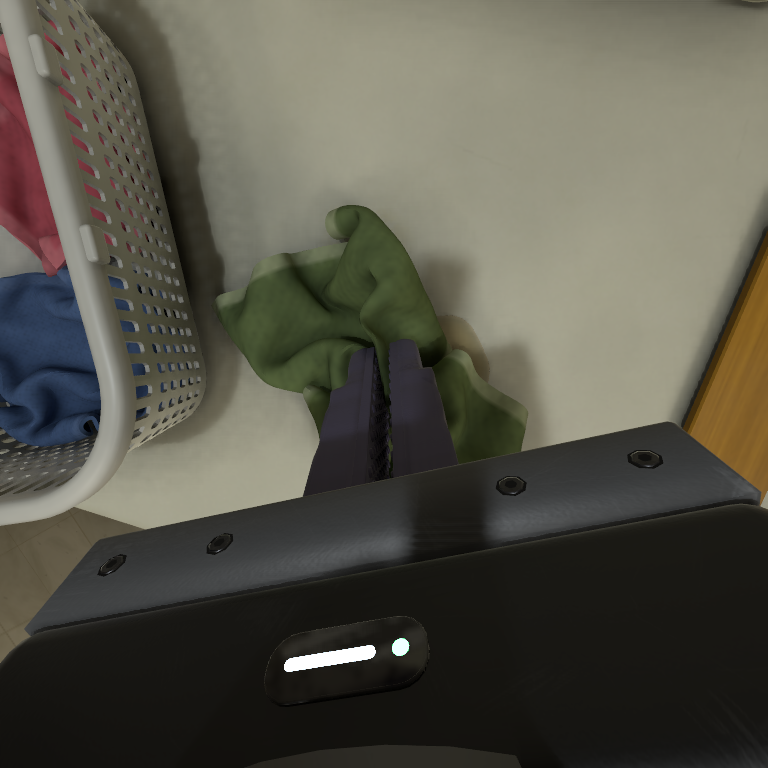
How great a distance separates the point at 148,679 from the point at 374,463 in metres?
0.07

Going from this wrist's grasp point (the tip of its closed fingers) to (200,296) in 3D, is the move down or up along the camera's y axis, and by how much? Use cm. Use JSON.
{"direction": "up", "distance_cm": 4.2}

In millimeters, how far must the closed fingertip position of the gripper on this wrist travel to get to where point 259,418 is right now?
96

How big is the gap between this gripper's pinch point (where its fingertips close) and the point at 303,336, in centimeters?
5.5

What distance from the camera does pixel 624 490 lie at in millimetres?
60

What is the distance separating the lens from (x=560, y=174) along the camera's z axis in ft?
0.68

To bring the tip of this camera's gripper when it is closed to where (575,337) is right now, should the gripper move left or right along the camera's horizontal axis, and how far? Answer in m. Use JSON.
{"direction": "right", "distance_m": 0.098}

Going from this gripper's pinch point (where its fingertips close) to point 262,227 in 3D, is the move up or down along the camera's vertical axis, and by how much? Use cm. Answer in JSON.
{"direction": "up", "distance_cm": 7.7}

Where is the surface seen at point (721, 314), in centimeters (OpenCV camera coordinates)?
(17.0, -3.5, 21.0)

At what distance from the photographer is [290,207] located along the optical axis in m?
0.22

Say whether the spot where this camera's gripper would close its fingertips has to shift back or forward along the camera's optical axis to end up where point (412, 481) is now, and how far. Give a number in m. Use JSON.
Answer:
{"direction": "back", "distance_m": 0.112}

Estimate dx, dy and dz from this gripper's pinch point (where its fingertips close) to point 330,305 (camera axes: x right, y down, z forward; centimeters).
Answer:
(-3.1, -3.5, 3.8)

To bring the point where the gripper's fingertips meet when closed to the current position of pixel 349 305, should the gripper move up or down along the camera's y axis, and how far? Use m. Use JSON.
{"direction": "up", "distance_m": 0.033}

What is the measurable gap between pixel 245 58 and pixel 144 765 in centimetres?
27.0

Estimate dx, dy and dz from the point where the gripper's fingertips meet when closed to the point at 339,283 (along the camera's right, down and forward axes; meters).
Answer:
(-0.023, -0.041, 0.013)

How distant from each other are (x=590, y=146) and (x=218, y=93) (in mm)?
190

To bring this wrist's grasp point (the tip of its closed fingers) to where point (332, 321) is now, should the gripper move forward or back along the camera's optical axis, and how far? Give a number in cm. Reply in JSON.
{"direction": "forward", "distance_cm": 3.1}

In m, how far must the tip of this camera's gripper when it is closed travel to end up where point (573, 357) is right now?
0.10

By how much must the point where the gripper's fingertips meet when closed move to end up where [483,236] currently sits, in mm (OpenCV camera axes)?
(49, -69, 29)

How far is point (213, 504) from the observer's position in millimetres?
251
